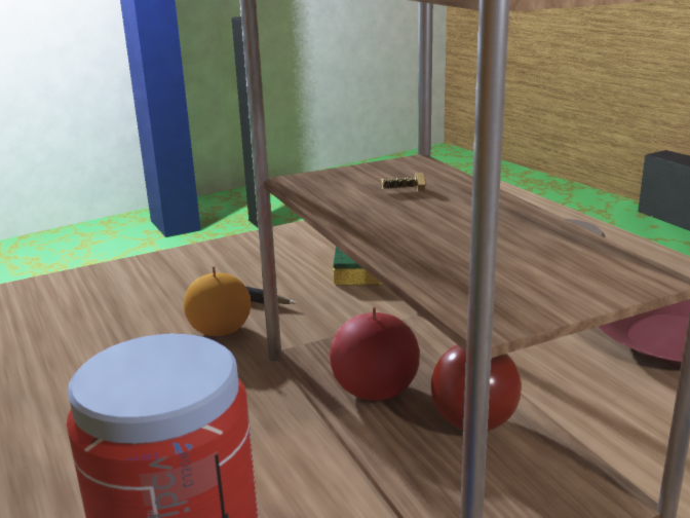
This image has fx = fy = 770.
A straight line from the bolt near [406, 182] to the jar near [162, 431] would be 29.6 cm long.
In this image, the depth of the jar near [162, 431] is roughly 35.6 cm.
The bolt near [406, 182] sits 58.4 cm from the camera.
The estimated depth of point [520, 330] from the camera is 38.2 cm.
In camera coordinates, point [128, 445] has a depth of 35.9 cm.
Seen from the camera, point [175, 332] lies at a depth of 74.2 cm.
